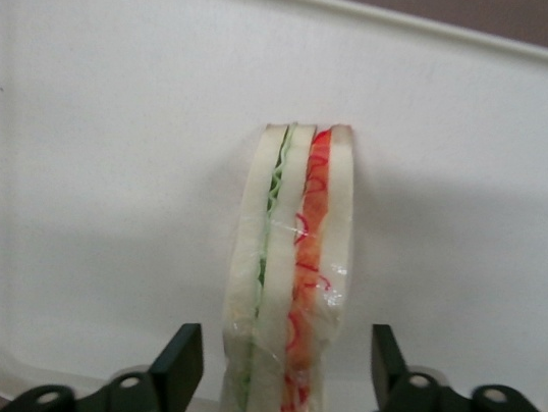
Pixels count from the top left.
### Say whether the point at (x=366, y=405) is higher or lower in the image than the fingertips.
lower

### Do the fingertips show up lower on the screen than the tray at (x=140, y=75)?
yes

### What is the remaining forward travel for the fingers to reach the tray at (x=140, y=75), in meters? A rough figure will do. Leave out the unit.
0.06

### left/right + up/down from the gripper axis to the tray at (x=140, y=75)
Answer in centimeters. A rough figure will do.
left 8, up 11

